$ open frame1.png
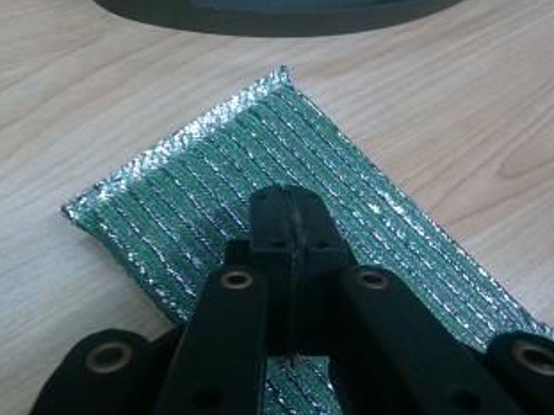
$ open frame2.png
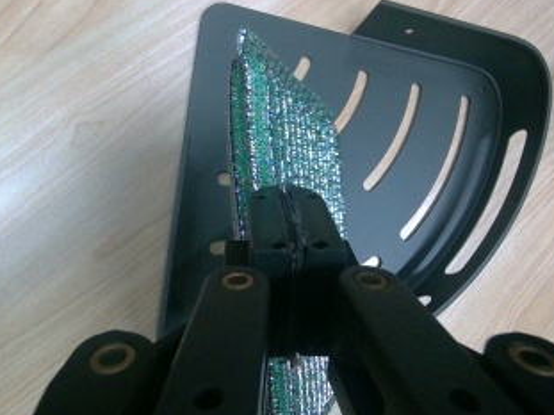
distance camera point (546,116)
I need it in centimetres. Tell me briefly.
Close to 25.3 cm.

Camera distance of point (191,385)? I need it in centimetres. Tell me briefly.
5.0 cm from the camera.

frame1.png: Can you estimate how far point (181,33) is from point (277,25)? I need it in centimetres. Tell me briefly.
Best guess: 4.1 cm.

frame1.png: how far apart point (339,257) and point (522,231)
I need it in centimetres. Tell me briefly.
I'd say 10.8 cm.

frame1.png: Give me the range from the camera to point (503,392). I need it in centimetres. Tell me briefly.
Looks like 5.1 cm.

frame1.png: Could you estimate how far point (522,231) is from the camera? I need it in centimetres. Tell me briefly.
Approximately 15.3 cm.

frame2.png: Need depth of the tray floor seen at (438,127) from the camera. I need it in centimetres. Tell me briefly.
It's about 27.3 cm away.

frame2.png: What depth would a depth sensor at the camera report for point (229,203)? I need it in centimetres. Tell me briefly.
The camera is 22.4 cm from point (229,203).

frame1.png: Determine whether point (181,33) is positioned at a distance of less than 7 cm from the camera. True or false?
False

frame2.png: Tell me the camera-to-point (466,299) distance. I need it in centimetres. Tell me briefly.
It's 26.7 cm away.

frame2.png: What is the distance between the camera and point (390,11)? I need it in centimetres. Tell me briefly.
24.0 cm from the camera.

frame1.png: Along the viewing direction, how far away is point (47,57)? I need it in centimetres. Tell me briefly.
The camera is 14.2 cm from point (47,57).

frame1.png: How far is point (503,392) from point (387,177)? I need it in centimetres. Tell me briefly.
Just about 10.7 cm.

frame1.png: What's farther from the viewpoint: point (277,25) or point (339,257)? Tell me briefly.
It would be point (277,25).

